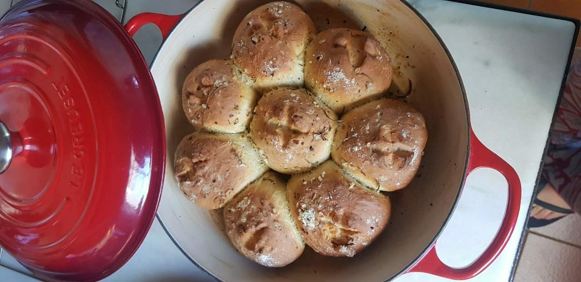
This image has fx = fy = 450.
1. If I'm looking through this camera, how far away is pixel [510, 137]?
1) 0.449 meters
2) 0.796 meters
1
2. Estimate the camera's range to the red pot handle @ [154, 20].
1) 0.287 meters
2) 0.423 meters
2
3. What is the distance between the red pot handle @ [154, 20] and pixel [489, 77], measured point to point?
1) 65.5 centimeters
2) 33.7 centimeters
2
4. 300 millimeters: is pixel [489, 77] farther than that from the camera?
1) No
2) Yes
2
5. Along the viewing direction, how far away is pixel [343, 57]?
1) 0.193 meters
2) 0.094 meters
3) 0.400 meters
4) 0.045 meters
3
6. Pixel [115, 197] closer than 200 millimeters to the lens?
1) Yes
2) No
2
